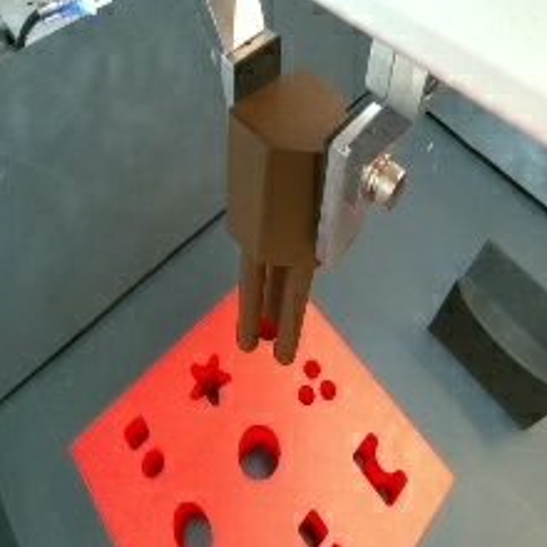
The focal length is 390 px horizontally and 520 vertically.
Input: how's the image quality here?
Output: It's evenly lit and clear enough to make out the main shapes, though a bit soft and low-res.
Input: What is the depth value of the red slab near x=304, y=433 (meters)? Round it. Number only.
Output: 0.33
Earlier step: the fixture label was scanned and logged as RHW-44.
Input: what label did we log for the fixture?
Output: The fixture label was logged as RHW-44.
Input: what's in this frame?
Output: A metal gripper holds a brown block with round pegs on its underside above a red board with variously shaped holes, with a dark block off to the right on a grey surface.
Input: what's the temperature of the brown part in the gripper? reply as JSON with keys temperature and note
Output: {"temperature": null, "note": "can't tell temperature from a photo"}
